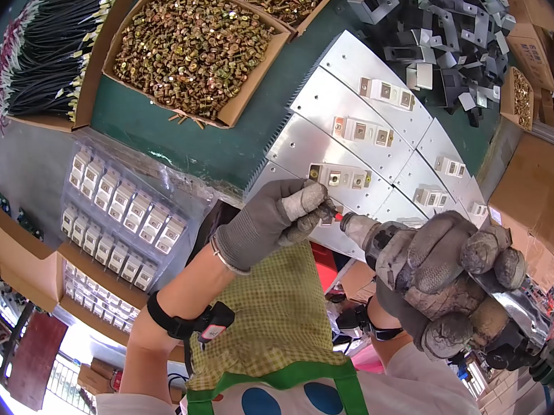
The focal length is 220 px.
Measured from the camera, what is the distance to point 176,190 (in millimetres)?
316

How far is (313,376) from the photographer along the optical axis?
175 millimetres

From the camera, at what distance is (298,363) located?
19.4 cm

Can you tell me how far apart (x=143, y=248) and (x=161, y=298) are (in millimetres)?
155

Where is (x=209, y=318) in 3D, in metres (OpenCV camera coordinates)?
(-0.089, 0.146, 0.254)

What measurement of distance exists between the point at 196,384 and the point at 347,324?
211 millimetres

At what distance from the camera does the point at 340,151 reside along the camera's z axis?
275 millimetres

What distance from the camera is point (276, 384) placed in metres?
0.185

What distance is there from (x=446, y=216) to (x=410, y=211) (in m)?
0.268

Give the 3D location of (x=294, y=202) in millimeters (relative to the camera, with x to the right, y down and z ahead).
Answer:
(15, -4, 196)

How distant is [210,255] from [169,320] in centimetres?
10.4

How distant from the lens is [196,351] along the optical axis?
0.352 meters

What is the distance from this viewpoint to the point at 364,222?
0.151 metres

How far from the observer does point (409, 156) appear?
0.942 ft

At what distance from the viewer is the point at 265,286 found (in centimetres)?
45.0

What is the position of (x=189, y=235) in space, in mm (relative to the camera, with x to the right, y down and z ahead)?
(-145, 47, 346)

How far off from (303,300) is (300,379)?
263 millimetres

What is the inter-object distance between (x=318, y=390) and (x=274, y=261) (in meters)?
0.355
